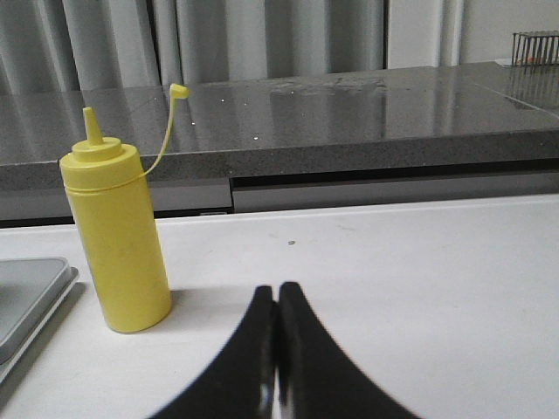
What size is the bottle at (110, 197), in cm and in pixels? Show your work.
Actual size ≈ 20.0 cm
Edge pixels: (83, 108), (150, 325)
Size in the image = √((150 − 83)² + (325 − 108)²) = 227 px
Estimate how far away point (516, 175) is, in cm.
58.9
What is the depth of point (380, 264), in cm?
47.2
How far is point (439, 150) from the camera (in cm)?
56.3
